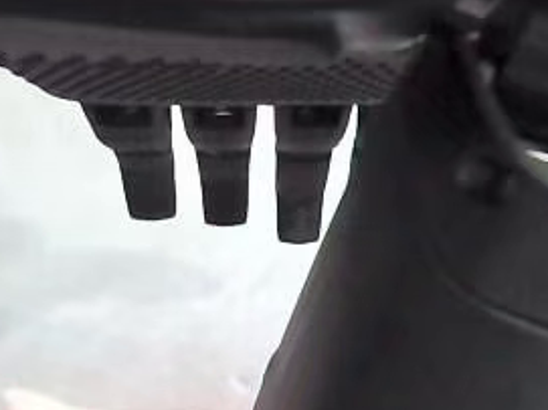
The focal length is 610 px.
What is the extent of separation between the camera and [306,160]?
0.139 metres

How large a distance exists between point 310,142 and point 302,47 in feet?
0.239

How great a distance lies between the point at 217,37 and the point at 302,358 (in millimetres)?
39

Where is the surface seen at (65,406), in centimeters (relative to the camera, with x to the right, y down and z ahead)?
(-10.2, 10.0, 29.4)

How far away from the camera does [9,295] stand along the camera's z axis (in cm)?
31.3

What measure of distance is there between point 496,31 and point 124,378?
0.276 meters

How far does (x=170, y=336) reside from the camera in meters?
0.297

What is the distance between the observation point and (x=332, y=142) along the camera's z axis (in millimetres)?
131

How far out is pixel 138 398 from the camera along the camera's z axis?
0.290 meters

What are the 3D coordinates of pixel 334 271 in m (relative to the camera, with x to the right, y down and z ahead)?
(0.007, 0.008, 0.069)

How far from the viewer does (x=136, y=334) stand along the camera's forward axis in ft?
0.983

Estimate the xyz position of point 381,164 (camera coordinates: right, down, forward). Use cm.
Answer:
(1.1, -0.4, 6.4)

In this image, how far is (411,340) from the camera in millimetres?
60

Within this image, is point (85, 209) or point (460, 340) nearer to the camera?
point (460, 340)

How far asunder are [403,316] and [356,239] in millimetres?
10

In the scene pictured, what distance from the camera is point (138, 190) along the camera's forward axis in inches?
6.67

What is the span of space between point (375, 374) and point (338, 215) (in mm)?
20

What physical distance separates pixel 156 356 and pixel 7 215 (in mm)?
112

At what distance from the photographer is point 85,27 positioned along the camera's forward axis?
0.056 m

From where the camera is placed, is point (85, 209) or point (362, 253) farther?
point (85, 209)
